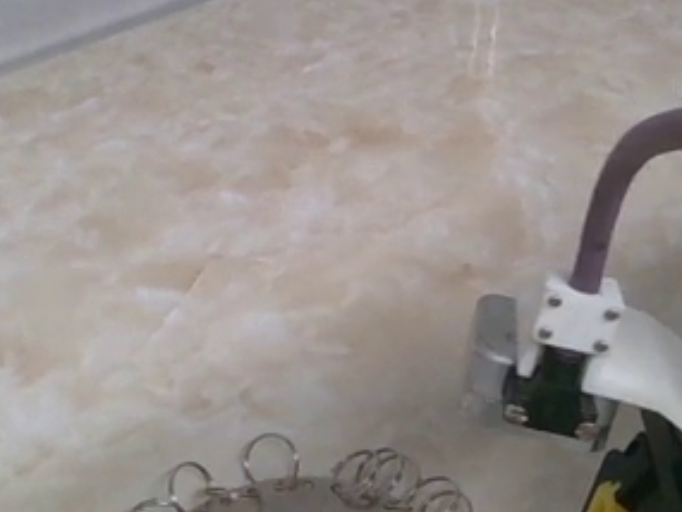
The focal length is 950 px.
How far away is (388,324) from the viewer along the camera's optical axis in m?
0.459

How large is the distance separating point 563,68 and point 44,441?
0.420 meters

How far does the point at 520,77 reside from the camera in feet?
2.075

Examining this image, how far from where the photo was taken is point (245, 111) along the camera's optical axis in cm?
60.2

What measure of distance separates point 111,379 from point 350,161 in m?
0.203

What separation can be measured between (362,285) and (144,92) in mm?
233

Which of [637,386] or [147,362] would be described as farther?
[147,362]

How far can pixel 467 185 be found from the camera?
0.541 metres

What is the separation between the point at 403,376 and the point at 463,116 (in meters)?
0.221

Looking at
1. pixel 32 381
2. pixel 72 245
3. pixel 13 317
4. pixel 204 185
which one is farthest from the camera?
pixel 204 185

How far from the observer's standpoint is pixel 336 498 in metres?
0.386

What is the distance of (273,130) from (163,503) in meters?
0.270

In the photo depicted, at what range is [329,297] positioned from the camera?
0.474 meters

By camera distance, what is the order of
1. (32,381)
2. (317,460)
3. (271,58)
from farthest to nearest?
(271,58) → (32,381) → (317,460)

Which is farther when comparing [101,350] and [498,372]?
[101,350]

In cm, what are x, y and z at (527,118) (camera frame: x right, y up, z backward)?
(11.8, 8.7, -59.4)

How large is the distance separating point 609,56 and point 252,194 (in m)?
0.284

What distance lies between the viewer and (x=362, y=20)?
27.34 inches

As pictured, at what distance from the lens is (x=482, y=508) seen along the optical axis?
0.384 meters

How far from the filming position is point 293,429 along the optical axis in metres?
0.413

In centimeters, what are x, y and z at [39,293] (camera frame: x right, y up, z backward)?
(-15.3, -1.8, -47.5)

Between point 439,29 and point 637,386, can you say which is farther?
point 439,29

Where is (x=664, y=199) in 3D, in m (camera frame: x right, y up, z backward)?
(0.181, 0.032, -0.531)
